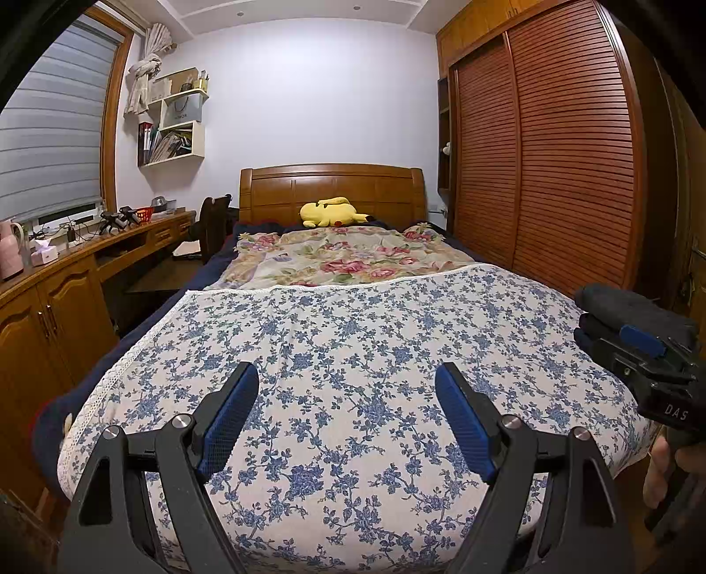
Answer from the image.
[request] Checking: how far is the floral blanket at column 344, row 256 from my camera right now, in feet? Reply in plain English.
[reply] Approximately 4.3 feet.
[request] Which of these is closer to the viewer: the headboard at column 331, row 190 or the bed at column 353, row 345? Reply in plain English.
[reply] Looks like the bed.
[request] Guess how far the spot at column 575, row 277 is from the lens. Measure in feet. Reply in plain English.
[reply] Looks like 2.5 feet.
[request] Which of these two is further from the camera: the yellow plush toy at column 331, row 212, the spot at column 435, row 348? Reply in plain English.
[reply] I think the yellow plush toy at column 331, row 212.
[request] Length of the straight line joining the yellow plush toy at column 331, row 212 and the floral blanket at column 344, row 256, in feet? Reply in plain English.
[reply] Looks like 1.9 feet.
